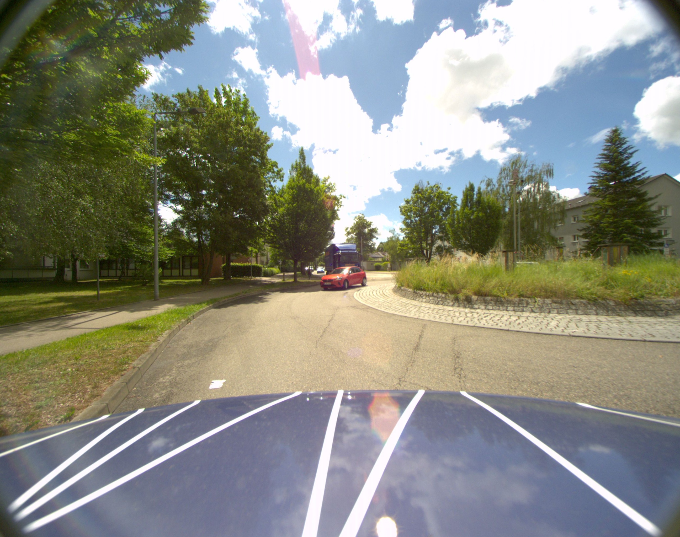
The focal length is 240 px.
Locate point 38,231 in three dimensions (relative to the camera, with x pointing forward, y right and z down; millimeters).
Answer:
(7428, -9426, -1243)

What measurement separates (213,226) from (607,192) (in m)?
40.2

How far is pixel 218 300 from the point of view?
11123 mm

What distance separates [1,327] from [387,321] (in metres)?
10.7

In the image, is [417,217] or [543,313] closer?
[543,313]

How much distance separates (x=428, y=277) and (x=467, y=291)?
278cm

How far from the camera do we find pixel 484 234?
81.3 ft

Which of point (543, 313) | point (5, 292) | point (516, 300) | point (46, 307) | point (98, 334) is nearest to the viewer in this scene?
point (98, 334)

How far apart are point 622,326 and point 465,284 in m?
3.84

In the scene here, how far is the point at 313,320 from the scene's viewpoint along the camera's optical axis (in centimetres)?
758

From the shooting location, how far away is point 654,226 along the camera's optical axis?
2500 centimetres

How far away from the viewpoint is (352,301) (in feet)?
38.2

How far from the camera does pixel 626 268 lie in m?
9.71

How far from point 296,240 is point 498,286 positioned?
47.9ft

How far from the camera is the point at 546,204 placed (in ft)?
99.6

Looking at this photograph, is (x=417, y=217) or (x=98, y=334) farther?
(x=417, y=217)

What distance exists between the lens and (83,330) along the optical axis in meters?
6.29

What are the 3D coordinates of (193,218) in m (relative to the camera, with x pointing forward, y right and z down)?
(13.81, -8.54, -3.07)

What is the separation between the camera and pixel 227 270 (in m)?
24.0

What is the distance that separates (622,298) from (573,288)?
1259 mm

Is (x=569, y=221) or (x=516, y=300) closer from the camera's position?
(x=516, y=300)

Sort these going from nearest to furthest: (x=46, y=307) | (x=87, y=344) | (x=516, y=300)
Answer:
(x=87, y=344)
(x=516, y=300)
(x=46, y=307)

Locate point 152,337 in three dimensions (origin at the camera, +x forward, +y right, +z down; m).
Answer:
(5.58, -4.42, 1.55)
